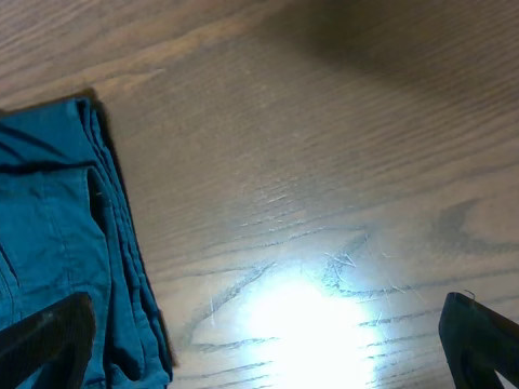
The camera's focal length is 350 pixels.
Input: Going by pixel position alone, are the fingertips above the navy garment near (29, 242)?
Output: no
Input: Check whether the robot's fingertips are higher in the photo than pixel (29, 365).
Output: yes
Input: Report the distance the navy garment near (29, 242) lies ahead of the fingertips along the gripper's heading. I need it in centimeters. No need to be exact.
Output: approximately 21 cm
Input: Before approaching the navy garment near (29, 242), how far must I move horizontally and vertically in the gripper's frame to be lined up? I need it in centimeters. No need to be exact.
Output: left 23 cm / down 11 cm
